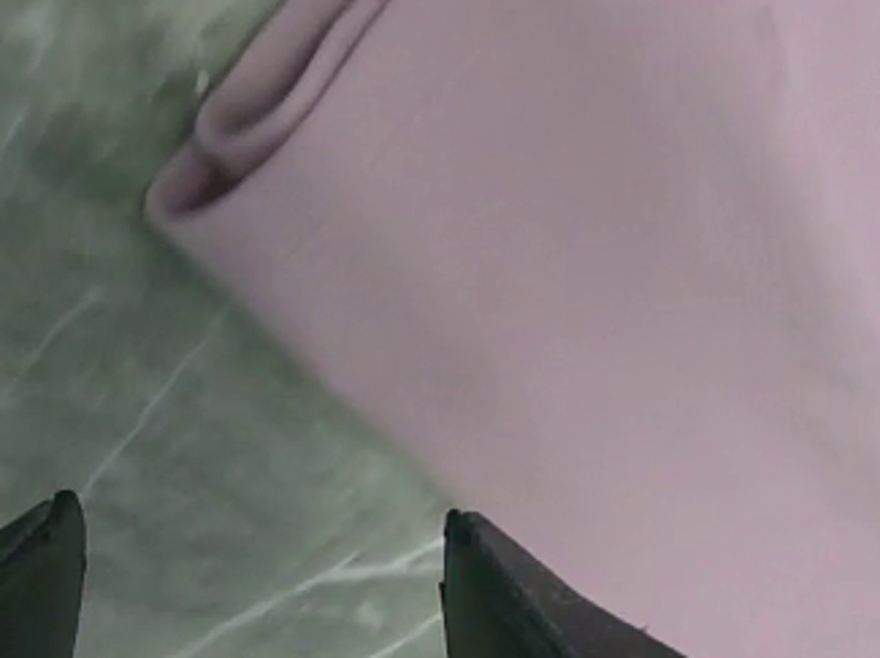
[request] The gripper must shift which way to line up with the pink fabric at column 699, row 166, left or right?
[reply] right
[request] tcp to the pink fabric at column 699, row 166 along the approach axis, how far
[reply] 8.9 centimetres
